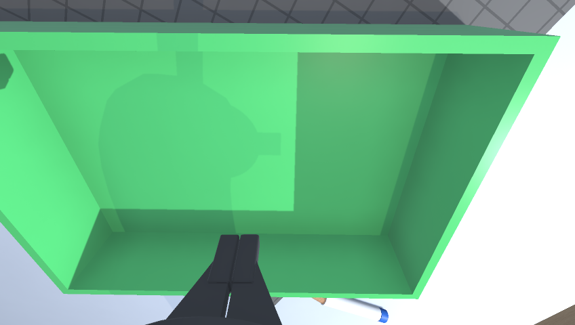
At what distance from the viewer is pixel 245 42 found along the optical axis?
0.101 metres

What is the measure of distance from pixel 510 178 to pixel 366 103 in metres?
0.154

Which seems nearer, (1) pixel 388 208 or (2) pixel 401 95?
(2) pixel 401 95

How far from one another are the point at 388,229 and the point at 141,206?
241 mm

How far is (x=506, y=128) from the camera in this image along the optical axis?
121 mm

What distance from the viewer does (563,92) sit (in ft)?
0.573

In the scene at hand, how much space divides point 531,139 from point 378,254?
154 mm

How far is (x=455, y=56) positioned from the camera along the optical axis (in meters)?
0.151

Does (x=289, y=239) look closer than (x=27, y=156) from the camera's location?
No

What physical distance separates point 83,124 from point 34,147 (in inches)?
1.27

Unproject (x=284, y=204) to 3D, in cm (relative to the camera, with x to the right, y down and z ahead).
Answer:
(-0.3, 4.0, 23.0)

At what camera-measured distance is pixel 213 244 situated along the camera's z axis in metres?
0.240

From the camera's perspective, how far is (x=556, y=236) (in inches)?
10.03

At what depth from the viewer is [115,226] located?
0.817ft

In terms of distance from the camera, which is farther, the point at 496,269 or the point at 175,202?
the point at 496,269

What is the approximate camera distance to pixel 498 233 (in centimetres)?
25.3

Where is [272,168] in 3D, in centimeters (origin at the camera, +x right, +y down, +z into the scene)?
(-1.3, 0.5, 20.9)
